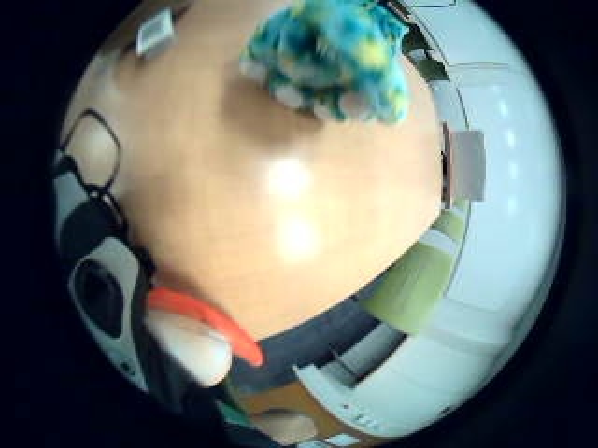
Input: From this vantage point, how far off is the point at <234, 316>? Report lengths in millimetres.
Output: 73 millimetres.
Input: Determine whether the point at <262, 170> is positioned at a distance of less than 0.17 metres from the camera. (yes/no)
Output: Yes.
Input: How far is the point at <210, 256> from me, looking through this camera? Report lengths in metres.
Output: 0.063 metres.
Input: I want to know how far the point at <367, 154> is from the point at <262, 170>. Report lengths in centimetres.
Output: 8.8 centimetres.
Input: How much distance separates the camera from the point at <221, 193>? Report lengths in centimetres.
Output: 6.1 centimetres.
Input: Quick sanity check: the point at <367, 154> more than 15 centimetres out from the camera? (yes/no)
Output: No.
